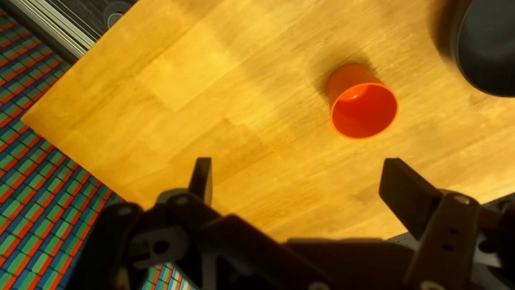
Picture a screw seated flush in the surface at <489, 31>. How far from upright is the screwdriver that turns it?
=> About 6°
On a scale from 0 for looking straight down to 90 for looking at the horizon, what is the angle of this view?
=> About 36°
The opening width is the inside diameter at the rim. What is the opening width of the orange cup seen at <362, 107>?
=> About 7.0 centimetres
